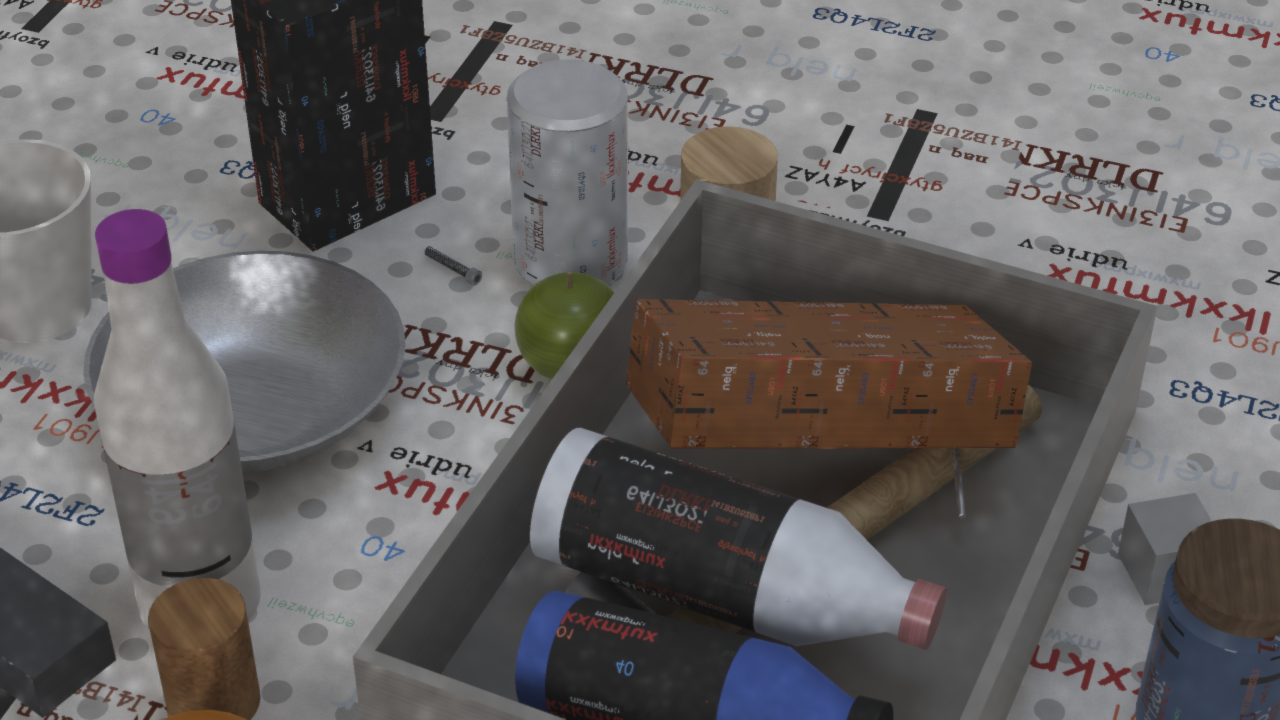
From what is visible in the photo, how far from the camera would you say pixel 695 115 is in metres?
1.42

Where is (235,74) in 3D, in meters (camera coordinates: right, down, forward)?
(-0.261, -0.184, 1.447)

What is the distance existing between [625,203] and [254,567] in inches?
12.32

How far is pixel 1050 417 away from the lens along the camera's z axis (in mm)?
1203

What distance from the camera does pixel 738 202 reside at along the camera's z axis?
122.9 cm

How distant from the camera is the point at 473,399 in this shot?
3.992ft

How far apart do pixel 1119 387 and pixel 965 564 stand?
11.7 centimetres

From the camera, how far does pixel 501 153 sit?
1.38 m

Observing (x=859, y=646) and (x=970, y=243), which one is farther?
(x=970, y=243)

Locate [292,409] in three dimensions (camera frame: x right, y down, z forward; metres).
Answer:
(-0.186, 0.027, 1.204)

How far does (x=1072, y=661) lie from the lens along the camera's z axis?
1.08 meters

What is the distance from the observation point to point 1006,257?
1310 mm

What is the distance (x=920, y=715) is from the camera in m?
1.05

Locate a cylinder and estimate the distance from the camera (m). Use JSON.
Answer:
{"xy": [204, 648], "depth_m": 1.002}

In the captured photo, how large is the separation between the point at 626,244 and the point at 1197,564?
0.43 meters

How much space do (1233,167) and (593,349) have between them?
467mm

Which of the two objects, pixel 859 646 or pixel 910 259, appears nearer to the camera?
pixel 859 646

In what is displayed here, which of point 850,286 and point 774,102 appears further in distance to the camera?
point 774,102
